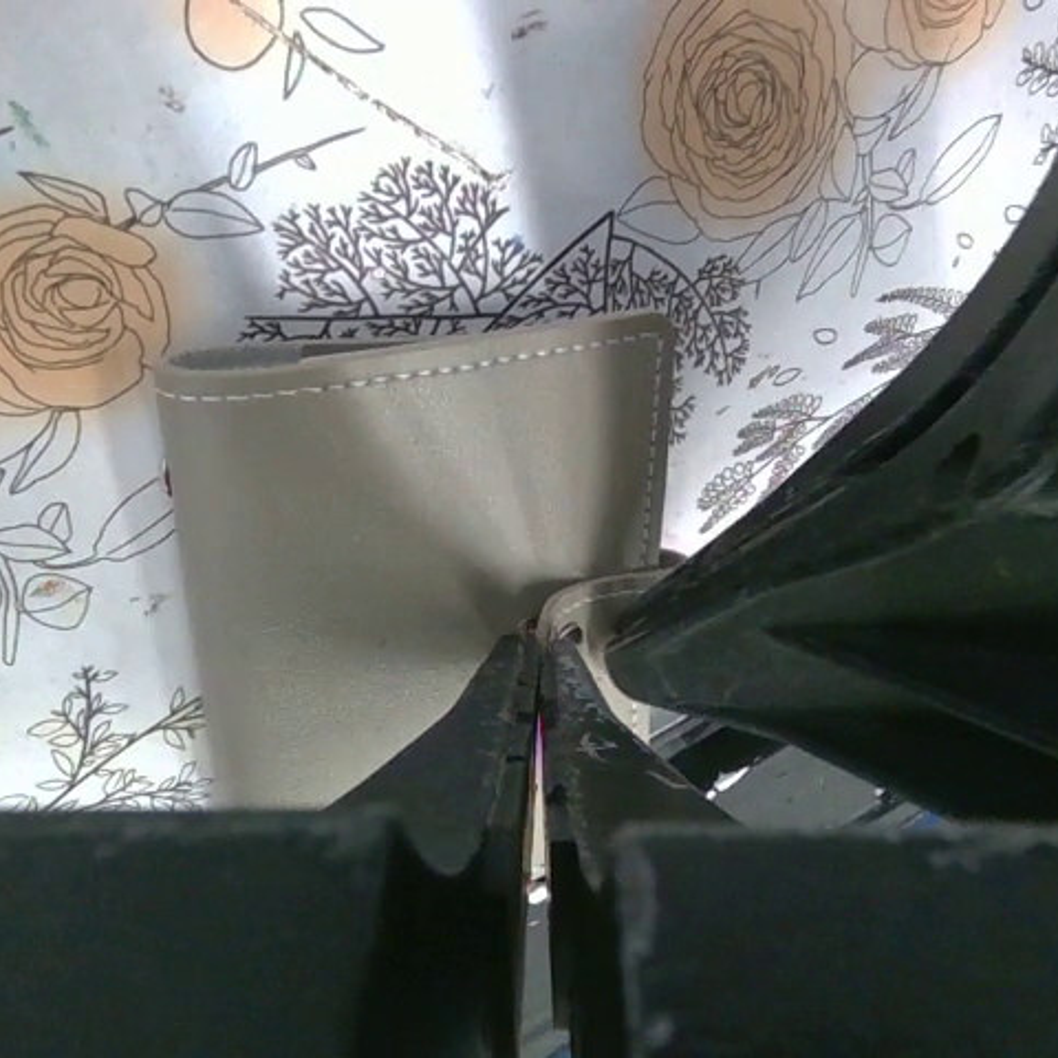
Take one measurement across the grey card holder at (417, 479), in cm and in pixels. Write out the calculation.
Actual size ≈ 7.5 cm
Opposite edges: (183, 585), (657, 544)
Apparent size = √((657 - 183)² + (585 - 544)²) = 476 px
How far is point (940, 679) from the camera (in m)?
0.120
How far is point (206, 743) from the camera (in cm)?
15.7
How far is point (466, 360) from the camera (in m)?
0.129
